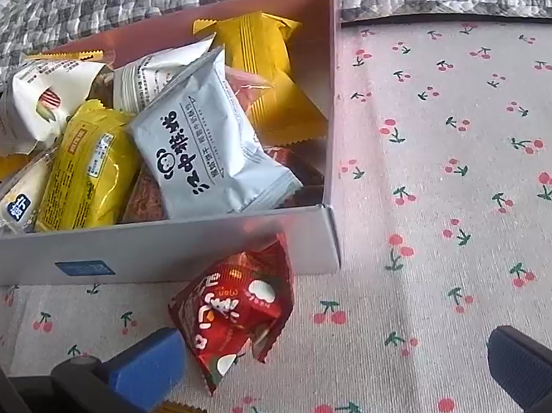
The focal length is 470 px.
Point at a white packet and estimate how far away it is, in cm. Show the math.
Pixel: (194, 136)
Edges: (155, 179), (250, 124)
Size in the image = √((250 - 155)² + (179 - 124)²) = 110 px
Real size ≈ 4.8 cm
Distance = focal length · real size / size in the image = 470 · 4.8 / 110 = 20.5 cm
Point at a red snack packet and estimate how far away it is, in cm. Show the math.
Pixel: (240, 304)
Edges: (218, 262), (267, 352)
Size in the image = √((267 - 218)² + (352 - 262)²) = 102 px
Real size ≈ 3.9 cm
Distance = focal length · real size / size in the image = 470 · 3.9 / 102 = 18.0 cm
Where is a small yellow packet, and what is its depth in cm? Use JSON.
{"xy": [96, 162], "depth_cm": 21.4}
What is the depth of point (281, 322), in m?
0.166
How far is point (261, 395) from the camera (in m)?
0.180
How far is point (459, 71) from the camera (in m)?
0.286
